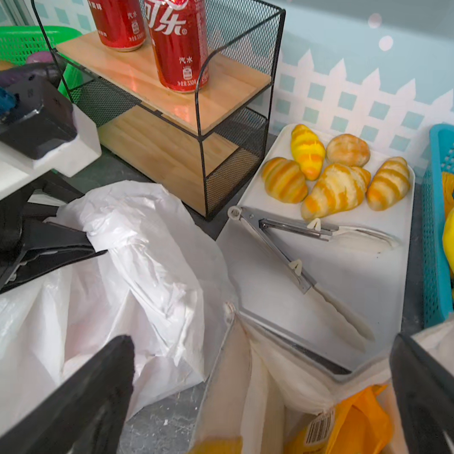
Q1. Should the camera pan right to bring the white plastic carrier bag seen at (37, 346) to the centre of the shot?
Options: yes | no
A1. no

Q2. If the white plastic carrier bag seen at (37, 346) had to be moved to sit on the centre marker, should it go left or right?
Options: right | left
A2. right

